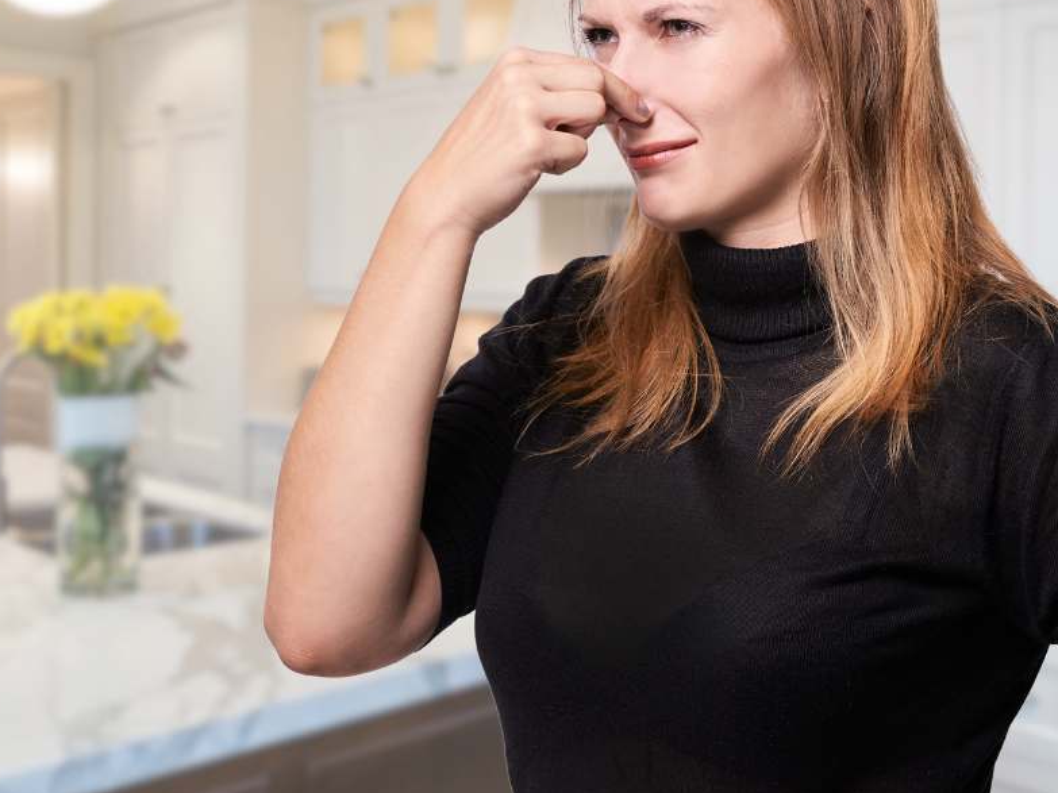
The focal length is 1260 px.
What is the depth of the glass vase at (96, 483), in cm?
206.1
